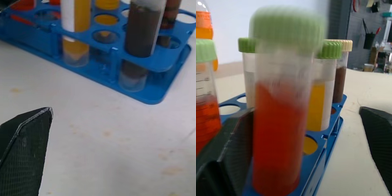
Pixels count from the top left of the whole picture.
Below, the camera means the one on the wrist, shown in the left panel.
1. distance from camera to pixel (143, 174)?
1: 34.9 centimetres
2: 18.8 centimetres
2
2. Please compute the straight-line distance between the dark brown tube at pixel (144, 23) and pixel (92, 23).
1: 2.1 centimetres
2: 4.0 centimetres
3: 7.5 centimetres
3
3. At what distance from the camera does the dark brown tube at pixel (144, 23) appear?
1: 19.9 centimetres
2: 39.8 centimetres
1
